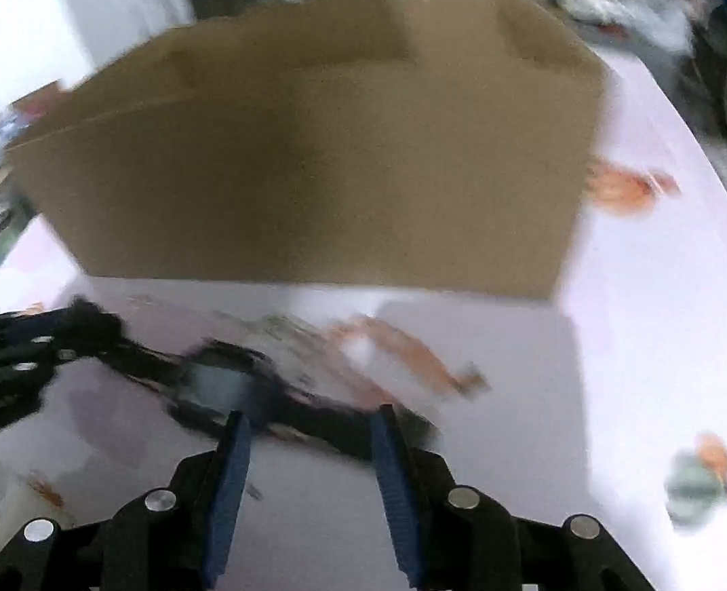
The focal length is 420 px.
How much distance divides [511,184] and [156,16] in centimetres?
147.4

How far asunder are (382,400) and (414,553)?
94 mm

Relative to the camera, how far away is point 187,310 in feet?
0.679

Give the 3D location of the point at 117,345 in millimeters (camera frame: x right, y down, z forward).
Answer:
(-103, 20, 154)

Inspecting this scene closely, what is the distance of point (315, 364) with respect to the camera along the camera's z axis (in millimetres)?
175

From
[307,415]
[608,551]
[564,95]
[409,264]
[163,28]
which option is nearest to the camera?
[608,551]

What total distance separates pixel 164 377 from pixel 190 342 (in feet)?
0.152

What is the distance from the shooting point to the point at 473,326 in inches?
7.02

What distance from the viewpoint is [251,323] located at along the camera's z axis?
19.5 centimetres

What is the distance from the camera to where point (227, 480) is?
0.080 meters

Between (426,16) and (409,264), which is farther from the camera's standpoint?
(426,16)

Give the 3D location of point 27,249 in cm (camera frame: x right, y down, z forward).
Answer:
(-30.2, -4.8, 28.8)

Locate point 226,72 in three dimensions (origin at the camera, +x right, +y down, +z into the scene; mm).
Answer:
(-119, -210, 334)

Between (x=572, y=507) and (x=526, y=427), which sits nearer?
(x=572, y=507)

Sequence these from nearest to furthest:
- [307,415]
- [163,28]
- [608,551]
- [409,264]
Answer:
[608,551]
[307,415]
[409,264]
[163,28]

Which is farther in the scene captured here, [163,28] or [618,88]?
[163,28]

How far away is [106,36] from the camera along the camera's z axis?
0.949m

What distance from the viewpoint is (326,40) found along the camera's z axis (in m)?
0.304

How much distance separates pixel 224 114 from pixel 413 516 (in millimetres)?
145

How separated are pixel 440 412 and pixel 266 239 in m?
0.111

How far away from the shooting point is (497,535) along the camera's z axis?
64 mm

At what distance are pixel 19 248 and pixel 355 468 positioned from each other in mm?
372

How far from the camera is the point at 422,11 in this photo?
0.274 m
